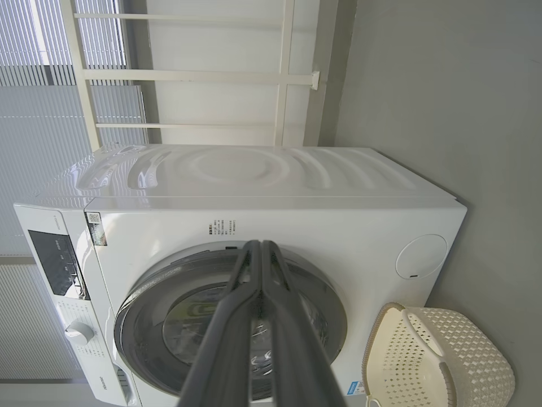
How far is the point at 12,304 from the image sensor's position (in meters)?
1.493

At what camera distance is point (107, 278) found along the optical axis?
483 mm

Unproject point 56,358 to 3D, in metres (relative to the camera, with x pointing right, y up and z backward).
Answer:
(-1.433, -1.036, -1.711)

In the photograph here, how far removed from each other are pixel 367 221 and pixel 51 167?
4.438 ft

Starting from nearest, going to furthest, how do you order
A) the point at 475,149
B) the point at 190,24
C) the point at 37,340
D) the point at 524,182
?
1. the point at 524,182
2. the point at 475,149
3. the point at 190,24
4. the point at 37,340

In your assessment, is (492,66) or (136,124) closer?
(492,66)

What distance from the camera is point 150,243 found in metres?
0.458

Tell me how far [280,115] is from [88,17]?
0.813 meters

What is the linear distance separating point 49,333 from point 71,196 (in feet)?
5.800

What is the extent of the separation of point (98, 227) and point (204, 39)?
2.981 feet

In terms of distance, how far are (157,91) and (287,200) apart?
2.889ft

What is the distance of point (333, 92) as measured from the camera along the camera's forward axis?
1.079 metres

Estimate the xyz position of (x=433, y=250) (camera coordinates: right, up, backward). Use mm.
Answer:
(307, -90, -543)

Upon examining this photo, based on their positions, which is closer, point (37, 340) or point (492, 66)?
point (492, 66)

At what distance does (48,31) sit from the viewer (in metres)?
0.964

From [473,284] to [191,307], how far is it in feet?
1.756

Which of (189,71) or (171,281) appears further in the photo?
(189,71)

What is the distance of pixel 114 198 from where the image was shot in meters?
0.462

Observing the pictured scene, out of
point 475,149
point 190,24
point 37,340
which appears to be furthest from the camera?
point 37,340

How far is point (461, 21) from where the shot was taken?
21.29 inches

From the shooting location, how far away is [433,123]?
2.092 feet

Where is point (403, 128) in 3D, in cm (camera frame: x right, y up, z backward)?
(34.8, 19.9, -75.0)

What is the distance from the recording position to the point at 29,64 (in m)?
0.998
